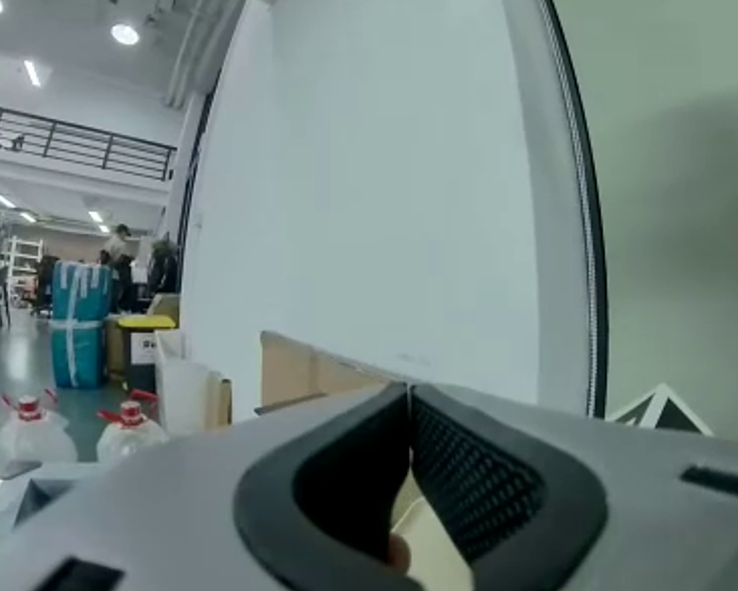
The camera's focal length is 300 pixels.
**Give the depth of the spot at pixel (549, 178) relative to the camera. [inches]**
about 12.0 in

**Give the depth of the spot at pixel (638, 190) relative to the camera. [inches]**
about 13.4 in

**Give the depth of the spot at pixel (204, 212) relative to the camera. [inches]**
about 65.8 in

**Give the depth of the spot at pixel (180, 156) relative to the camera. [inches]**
about 210.7 in

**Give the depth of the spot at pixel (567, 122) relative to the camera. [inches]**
about 15.8 in

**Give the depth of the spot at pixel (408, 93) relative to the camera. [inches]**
about 16.3 in

